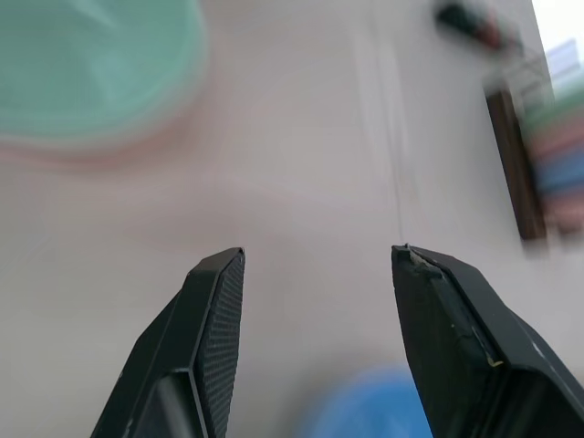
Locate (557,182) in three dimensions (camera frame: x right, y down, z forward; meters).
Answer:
(0.306, -0.042, 0.403)

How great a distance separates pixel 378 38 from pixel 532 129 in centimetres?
22.2

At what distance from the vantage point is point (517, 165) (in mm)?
437

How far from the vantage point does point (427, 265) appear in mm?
79

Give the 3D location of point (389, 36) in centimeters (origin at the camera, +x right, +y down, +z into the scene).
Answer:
(10.9, -19.6, 38.3)

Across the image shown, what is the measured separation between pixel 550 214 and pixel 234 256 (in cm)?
46.9

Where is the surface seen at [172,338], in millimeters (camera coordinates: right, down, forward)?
(-20, 21, 62)

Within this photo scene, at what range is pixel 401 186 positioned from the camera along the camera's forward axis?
0.340 meters

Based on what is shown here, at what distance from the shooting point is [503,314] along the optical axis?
63mm

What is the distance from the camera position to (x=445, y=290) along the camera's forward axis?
0.230 ft

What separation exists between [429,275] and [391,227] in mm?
247

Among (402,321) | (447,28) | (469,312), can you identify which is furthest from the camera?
(447,28)

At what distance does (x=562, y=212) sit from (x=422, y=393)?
43.9cm

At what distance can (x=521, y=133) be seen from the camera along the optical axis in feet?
1.455

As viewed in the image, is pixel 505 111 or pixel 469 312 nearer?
pixel 469 312

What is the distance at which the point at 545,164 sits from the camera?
1.364 feet

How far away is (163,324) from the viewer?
6.5cm

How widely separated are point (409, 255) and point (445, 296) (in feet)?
0.074

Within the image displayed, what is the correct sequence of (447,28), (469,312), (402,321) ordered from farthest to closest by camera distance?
(447,28) → (402,321) → (469,312)

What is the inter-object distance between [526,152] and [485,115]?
0.221 ft

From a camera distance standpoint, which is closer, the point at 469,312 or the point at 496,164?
the point at 469,312

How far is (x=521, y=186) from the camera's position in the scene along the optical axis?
0.435m

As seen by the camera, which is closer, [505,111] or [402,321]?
[402,321]
